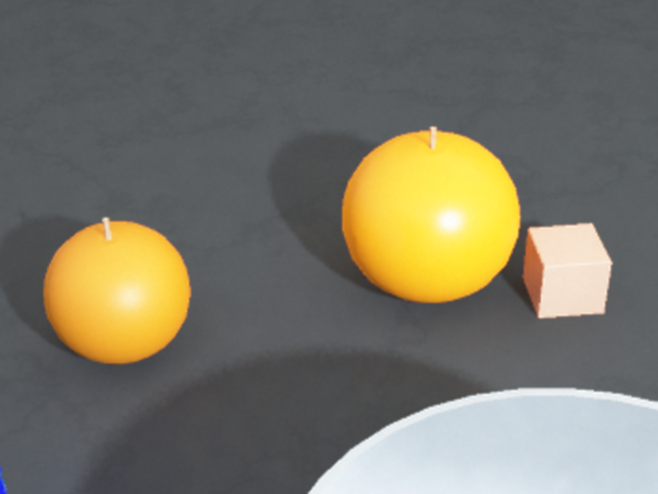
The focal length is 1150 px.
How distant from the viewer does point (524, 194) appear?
2.034 feet

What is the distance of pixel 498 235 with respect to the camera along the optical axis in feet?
1.678

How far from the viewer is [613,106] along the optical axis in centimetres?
69.1

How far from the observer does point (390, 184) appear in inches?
19.98

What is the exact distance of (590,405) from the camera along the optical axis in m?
0.363

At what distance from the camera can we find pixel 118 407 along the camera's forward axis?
1.622 ft
